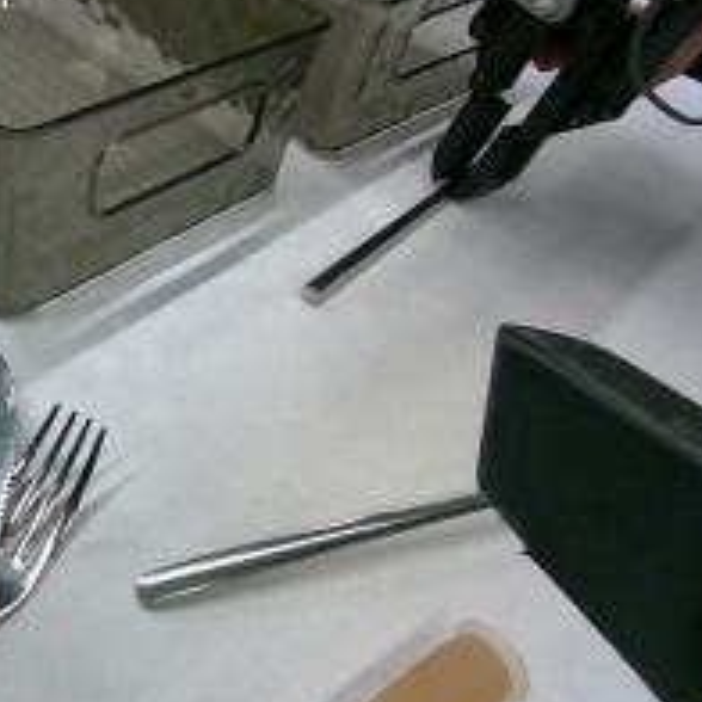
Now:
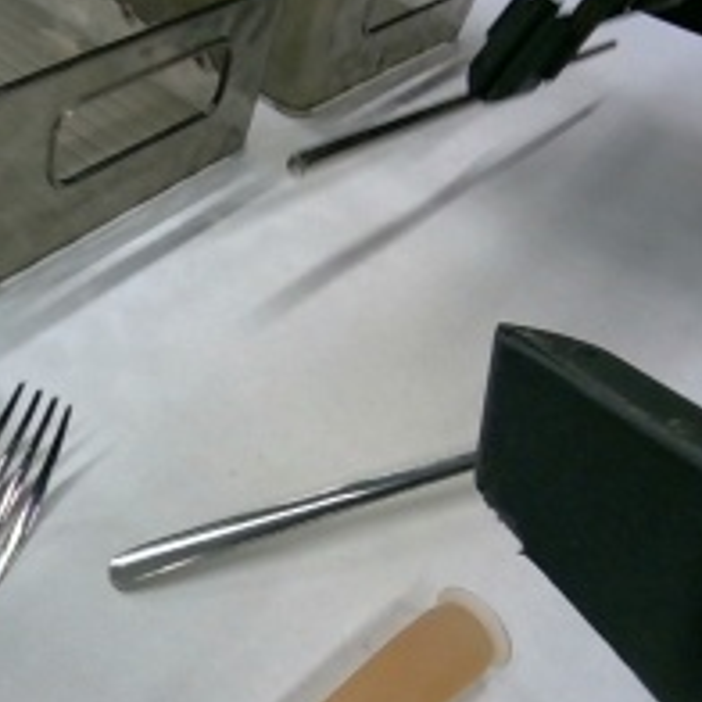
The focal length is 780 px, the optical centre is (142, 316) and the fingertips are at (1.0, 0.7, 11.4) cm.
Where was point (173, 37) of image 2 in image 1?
[213, 79]
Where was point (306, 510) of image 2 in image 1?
[329, 539]
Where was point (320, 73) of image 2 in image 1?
[350, 116]
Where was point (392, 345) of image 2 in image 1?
[415, 383]
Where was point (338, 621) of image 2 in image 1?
[359, 648]
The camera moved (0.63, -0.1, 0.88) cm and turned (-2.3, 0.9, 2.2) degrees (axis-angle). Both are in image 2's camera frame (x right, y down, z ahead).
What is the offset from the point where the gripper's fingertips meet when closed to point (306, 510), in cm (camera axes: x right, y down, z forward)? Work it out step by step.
Same point in image 1: (329, 539)
Lens distortion: small
Corrected for the turn = (329, 539) rotated by (2.3, -0.9, -2.2) degrees = (322, 498)
Disparity in x = 322 − 306 = 16 px
Pixels from centre = 322 − 142 = 180 px
Depth = (focal length × move right − pixels from centre × move ahead) / disparity = (780 × 0.63 − 180 × 0.88) / 16 = (491.4 − 158.4) / 16 = 333 / 16 = 20.8 cm
Right of the camera = (x − centre x) × depth / focal length = (306 − 142) × 20.8 / 780 = 4.4 cm
Down from the camera = (y − centre y) × depth / focal length = (510 − 316) × 20.8 / 780 = 5.2 cm
From the fingertips = (right, down, depth) − fingertips = (4.4, 5.2, 20.8) − (1.0, 0.7, 11.4) = (3.4, 4.5, 9.4) cm
Between the fingers? no
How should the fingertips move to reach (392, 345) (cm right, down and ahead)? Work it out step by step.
Same point in image 1: (415, 383)
Lens distortion: small
Corrected for the turn = (415, 383) rotated by (2.3, -0.9, -2.2) degrees = (402, 341)
Disparity in x = 402 − 392 = 10 px
Pixels from centre = 402 − 142 = 260 px
Depth = (focal length × move right − pixels from centre × move ahead) / disparity = (780 × 0.63 − 260 × 0.88) / 10 = (491.4 − 228.8) / 10 = 262.6 / 10 = 26.3 cm
Right of the camera = (x − centre x) × depth / focal length = (392 − 142) × 26.3 / 780 = 8.4 cm
Down from the camera = (y − centre y) × depth / focal length = (345 − 316) × 26.3 / 780 = 1.0 cm
From the fingertips = (right, down, depth) − fingertips = (8.4, 1.0, 26.3) − (1.0, 0.7, 11.4) = (7.4, 0.3, 14.9) cm
Between the fingers? no
